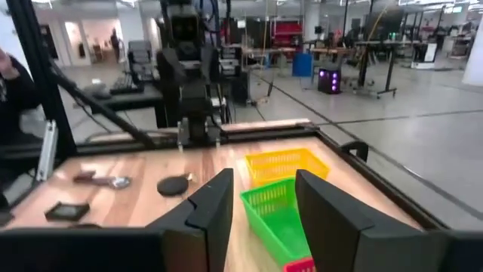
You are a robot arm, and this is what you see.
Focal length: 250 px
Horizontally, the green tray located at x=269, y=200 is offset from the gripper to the right.
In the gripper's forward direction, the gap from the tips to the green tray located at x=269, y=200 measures 27.4 centimetres.
